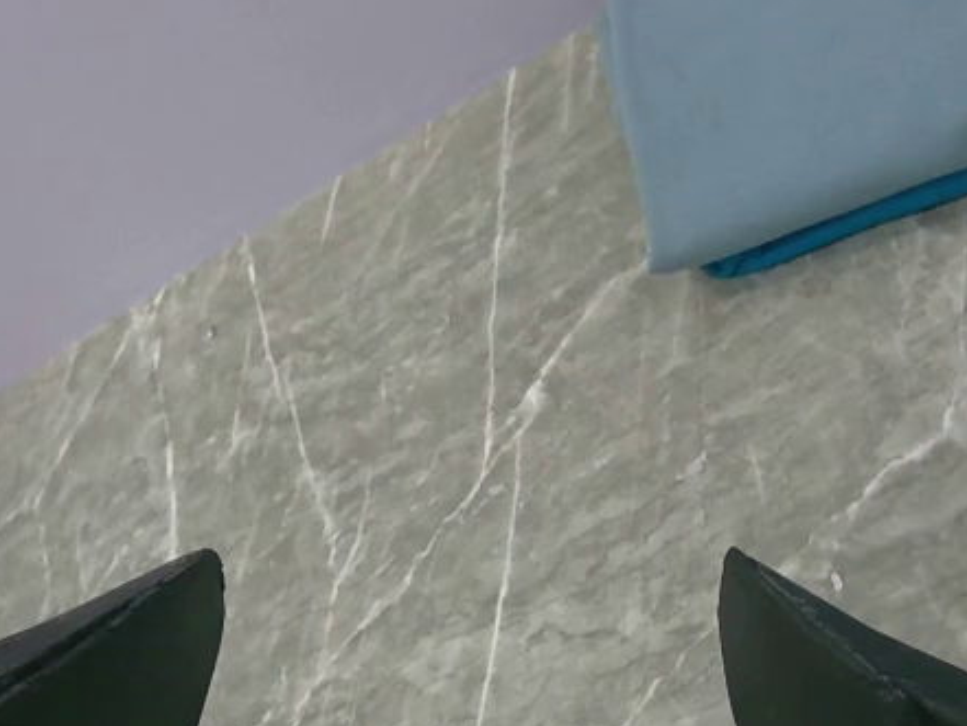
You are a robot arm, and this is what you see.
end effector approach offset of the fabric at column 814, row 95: 0.297 meters.
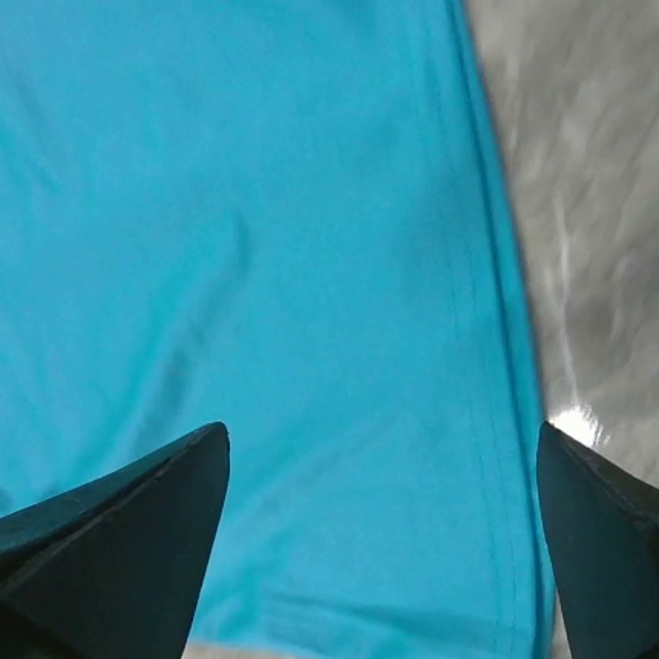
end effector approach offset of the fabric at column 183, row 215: 0.121 meters.
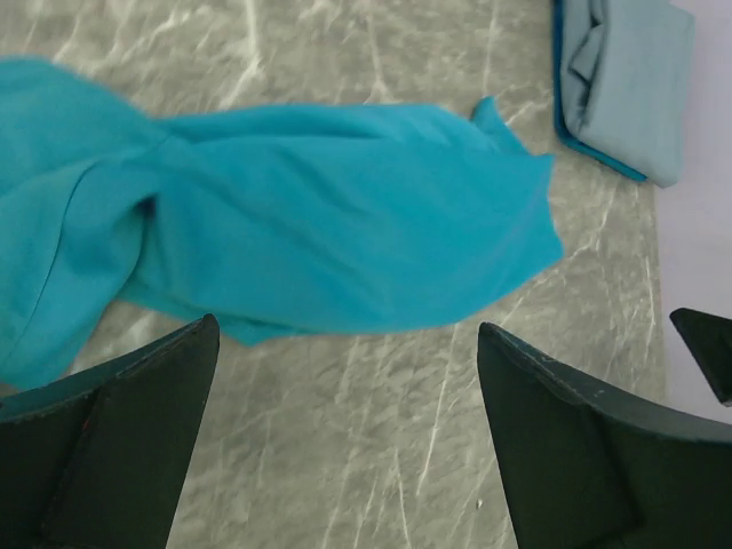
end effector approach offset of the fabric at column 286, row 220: 0.138 meters.
